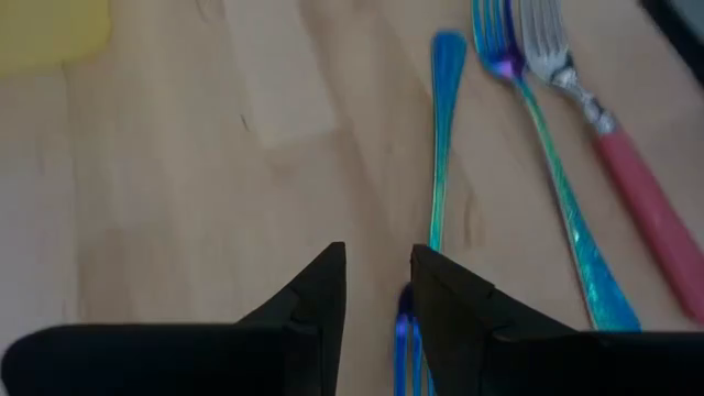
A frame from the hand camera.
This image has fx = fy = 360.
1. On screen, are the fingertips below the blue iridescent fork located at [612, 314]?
no
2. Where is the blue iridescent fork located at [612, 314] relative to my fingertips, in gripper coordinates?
right 10.6 cm, down 4.6 cm, forward 3.5 cm
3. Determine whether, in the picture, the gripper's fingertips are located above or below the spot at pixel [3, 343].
above
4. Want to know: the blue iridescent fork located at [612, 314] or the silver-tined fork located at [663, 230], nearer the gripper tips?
blue iridescent fork
